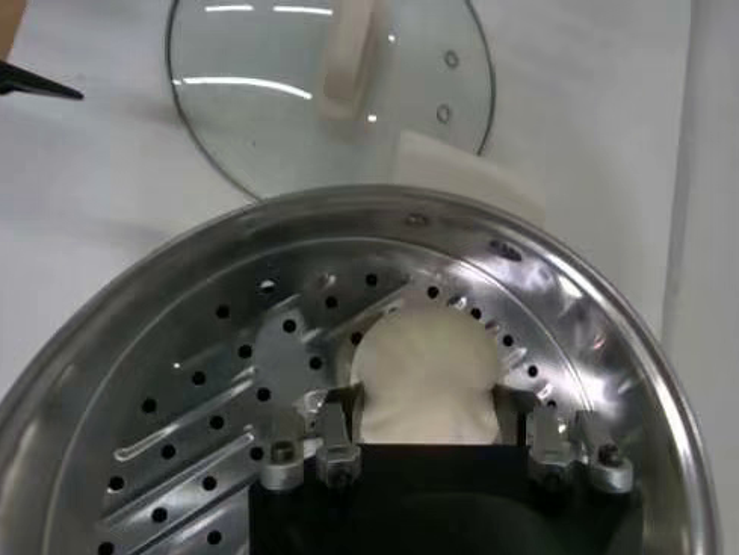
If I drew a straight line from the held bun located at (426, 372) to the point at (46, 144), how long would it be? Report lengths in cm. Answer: 34.1 centimetres.
